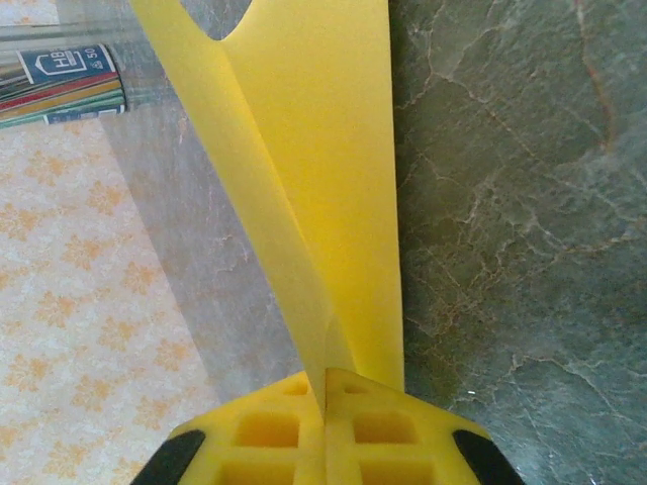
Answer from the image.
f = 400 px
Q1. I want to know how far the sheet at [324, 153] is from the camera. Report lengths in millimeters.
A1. The sheet at [324, 153] lies at roughly 123 mm from the camera.

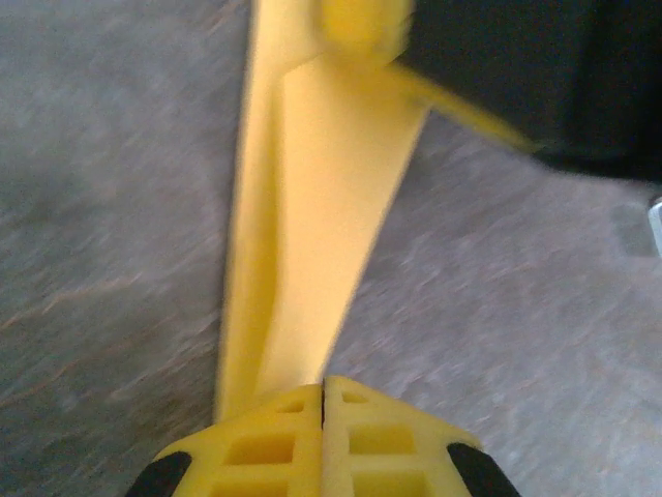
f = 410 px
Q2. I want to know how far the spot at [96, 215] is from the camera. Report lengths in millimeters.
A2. The spot at [96, 215] lies at roughly 80 mm from the camera.

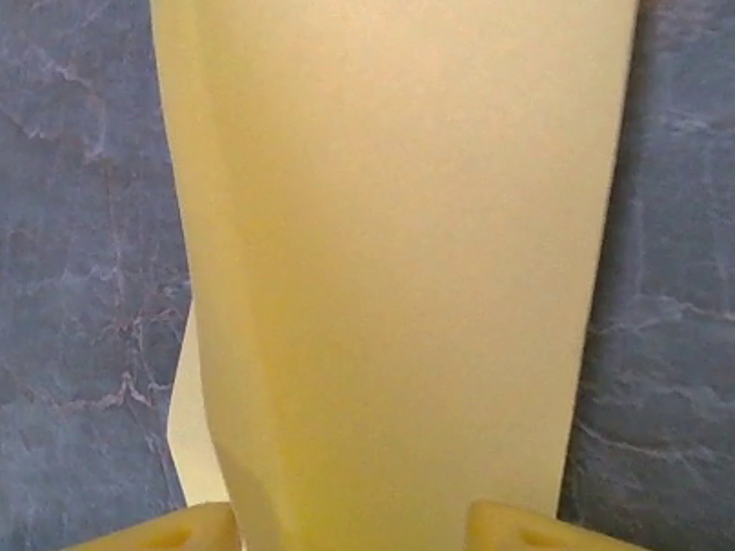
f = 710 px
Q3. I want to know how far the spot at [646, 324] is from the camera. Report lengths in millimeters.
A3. The spot at [646, 324] lies at roughly 96 mm from the camera.

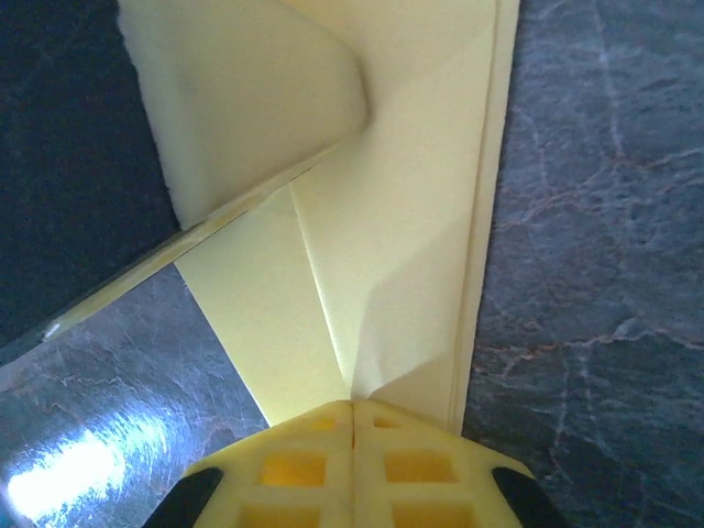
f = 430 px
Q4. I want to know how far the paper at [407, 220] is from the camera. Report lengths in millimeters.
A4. The paper at [407, 220] lies at roughly 78 mm from the camera.

